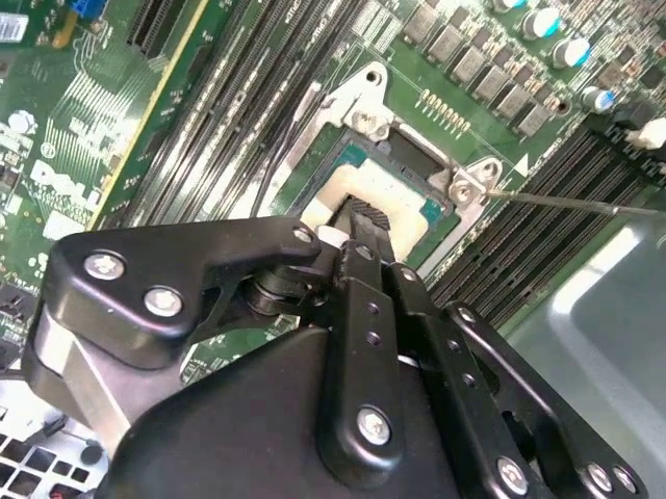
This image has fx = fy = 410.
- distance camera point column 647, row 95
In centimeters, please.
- 14.7 cm
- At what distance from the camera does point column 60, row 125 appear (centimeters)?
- 14.6 cm
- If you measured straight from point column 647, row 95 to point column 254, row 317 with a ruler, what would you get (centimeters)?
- 15.8 cm
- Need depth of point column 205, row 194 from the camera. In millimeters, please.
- 157 mm
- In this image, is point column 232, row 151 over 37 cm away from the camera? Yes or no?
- no
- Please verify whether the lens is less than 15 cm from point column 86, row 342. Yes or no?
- yes
